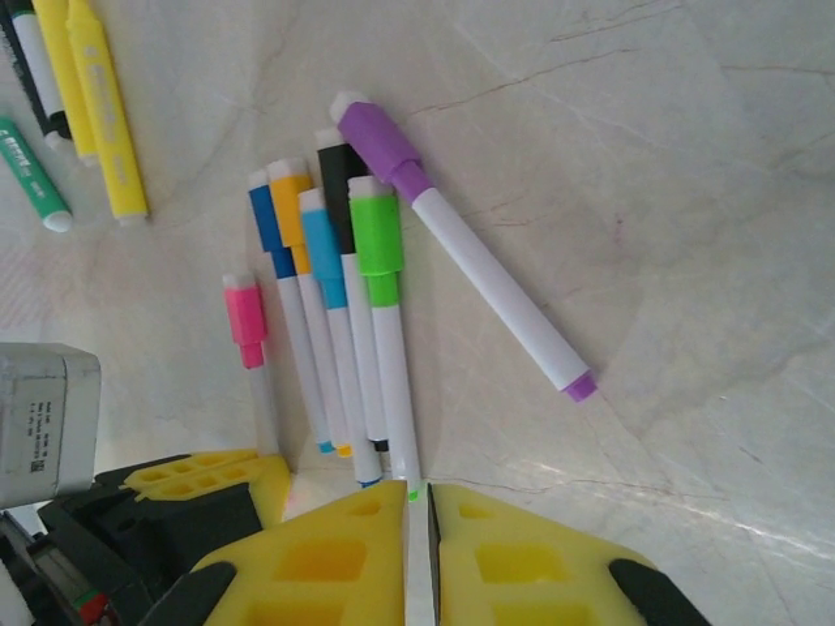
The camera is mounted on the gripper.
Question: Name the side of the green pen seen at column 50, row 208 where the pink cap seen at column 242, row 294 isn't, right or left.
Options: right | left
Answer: left

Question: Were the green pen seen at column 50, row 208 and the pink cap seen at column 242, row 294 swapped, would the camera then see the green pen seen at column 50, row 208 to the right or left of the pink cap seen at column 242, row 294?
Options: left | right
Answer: right

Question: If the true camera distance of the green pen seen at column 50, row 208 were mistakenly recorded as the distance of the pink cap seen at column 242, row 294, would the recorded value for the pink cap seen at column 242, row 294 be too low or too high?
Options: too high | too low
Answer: too high

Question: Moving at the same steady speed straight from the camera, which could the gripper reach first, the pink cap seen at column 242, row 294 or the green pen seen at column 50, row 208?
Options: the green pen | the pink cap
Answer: the pink cap

